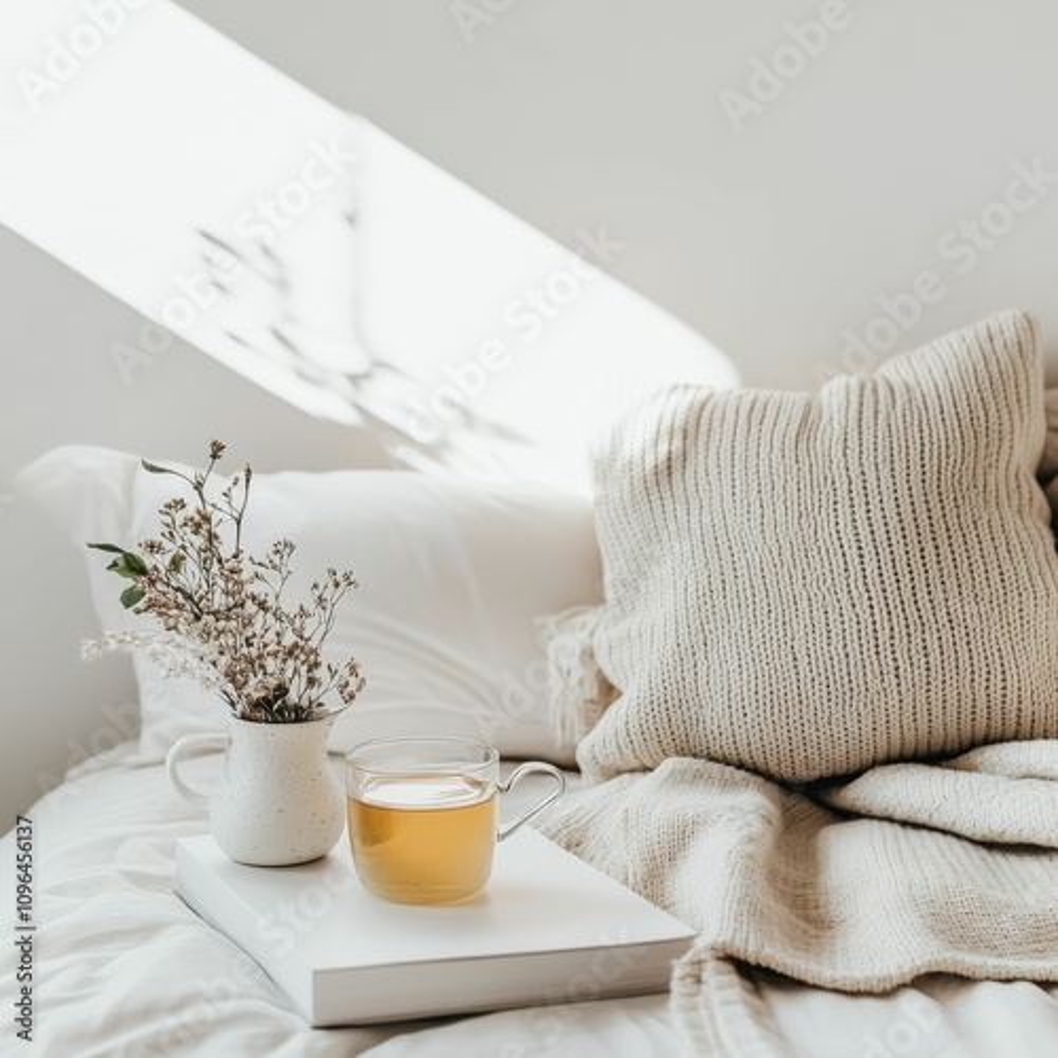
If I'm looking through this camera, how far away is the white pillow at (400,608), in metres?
1.708 metres.

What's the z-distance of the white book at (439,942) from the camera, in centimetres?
123.3 centimetres.

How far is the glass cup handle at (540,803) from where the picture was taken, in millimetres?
1400 millimetres.

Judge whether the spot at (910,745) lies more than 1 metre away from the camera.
Yes.

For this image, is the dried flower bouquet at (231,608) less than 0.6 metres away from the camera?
No.

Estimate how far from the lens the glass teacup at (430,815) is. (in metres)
1.270 metres.

